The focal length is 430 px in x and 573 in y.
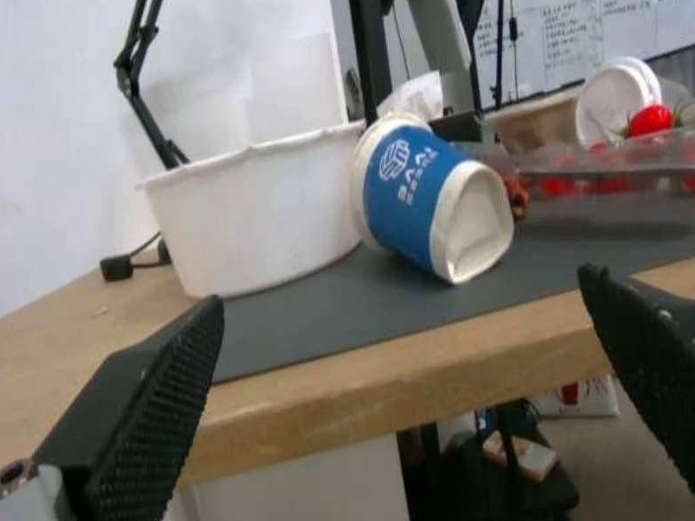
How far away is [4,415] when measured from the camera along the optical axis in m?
0.280

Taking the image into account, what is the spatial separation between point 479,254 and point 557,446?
123.9cm

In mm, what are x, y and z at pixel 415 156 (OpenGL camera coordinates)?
(47, 53, -291)

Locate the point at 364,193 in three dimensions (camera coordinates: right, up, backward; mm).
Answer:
(14, 38, -329)

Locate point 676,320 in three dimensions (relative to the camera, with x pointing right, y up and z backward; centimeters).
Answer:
(6.6, -0.9, -8.3)

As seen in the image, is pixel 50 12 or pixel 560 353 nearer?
pixel 560 353

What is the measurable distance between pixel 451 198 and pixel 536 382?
0.312 ft

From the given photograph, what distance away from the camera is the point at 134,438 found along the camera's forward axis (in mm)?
75

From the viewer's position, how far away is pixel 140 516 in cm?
7.7

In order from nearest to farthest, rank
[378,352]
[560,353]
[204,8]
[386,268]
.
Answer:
[560,353], [378,352], [386,268], [204,8]

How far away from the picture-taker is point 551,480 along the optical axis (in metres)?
1.081

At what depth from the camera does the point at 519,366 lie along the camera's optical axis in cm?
19.4

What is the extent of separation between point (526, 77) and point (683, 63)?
1.203 meters

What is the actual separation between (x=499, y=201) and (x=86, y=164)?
0.810 meters

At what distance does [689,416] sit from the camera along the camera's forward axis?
78 mm

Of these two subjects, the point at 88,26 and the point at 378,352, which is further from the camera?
the point at 88,26

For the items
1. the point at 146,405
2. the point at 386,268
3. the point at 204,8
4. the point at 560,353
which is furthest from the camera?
the point at 204,8

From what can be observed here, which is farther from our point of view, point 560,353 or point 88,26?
point 88,26

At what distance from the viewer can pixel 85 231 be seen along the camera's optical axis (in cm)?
84.2

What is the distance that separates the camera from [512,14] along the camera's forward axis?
2406 mm

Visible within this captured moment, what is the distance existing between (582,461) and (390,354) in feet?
4.170

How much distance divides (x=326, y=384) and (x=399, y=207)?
0.122 metres

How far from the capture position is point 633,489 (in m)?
1.097
